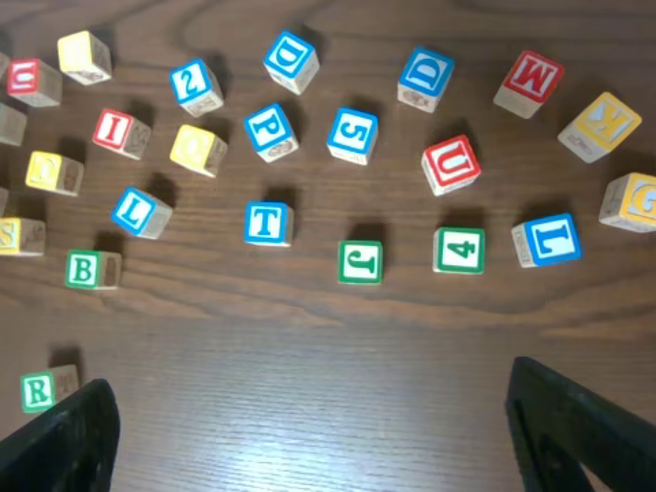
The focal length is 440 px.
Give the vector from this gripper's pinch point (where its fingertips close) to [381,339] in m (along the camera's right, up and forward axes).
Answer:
(0.046, -0.036, 0.242)

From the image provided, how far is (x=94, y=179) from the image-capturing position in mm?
379

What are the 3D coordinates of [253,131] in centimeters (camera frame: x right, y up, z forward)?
(-5.6, 8.6, 33.1)

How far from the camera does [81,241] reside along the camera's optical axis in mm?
376

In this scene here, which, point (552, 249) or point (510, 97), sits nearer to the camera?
point (552, 249)

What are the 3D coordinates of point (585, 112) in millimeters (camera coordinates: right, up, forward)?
(170, 88, 302)

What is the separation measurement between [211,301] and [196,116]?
0.156 meters

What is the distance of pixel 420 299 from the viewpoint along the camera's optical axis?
33.6 cm

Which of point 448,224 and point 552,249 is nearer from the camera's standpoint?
point 552,249

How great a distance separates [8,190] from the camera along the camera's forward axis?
0.390 m

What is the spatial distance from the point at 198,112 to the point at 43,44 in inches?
7.18

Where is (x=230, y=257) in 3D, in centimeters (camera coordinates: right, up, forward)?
(-8.0, -0.9, 35.7)

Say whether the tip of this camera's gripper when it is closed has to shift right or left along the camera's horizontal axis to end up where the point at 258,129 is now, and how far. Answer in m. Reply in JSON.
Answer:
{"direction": "left", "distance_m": 0.046}

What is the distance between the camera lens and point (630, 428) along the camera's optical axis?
67 mm

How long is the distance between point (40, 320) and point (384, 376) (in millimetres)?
302

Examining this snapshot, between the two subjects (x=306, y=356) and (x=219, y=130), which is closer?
(x=306, y=356)

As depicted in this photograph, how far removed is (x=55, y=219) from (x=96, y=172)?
0.187 ft

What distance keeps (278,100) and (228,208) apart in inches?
3.84

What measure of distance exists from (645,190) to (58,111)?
1.537 ft

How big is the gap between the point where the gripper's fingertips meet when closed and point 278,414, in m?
0.268

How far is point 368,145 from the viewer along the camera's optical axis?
318 mm

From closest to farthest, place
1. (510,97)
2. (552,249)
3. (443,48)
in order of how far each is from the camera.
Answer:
1. (552,249)
2. (510,97)
3. (443,48)

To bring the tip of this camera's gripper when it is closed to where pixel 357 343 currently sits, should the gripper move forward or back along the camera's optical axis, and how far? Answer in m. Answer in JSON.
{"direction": "forward", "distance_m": 0.245}

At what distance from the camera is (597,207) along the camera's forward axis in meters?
0.325

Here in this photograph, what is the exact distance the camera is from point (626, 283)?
1.046 feet

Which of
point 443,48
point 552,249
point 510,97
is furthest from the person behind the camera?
point 443,48

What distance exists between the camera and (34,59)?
36.2 cm
